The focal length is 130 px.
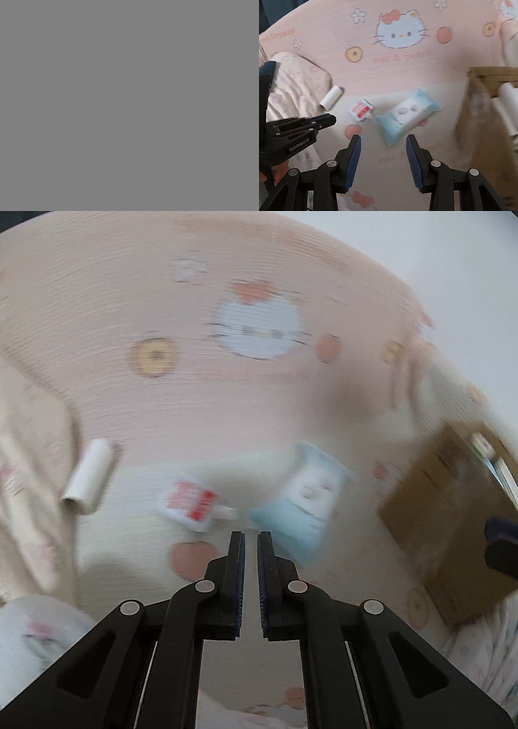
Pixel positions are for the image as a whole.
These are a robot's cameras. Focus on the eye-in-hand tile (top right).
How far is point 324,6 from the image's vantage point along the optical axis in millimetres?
361

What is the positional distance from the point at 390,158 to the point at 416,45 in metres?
0.374

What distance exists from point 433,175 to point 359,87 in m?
0.458

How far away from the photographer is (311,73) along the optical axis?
0.462 meters

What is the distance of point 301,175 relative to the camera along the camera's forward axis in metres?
0.062

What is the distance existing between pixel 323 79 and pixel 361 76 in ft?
0.527

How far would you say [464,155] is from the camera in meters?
0.245

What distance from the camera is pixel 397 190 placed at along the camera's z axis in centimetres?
25.1

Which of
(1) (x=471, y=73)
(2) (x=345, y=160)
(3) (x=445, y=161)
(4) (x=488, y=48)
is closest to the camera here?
(2) (x=345, y=160)

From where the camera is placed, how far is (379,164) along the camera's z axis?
30.0 cm

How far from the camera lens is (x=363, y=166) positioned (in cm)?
30.2

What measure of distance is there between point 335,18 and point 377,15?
15.9 cm

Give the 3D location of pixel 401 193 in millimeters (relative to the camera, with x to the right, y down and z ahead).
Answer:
(30, 191, 244)

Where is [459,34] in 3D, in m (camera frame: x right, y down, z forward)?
(0.263, -0.256, 0.390)

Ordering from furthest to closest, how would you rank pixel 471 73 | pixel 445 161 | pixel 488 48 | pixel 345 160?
pixel 488 48
pixel 445 161
pixel 471 73
pixel 345 160

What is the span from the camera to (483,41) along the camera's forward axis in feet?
1.230

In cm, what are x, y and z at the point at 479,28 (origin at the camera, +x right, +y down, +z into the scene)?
(35.3, -28.6, 35.6)

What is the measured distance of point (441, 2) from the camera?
1.123 feet

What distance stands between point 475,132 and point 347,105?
404mm

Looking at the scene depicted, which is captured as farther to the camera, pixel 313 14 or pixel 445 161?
pixel 313 14

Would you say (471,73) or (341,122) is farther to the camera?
(341,122)

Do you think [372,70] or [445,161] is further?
[372,70]
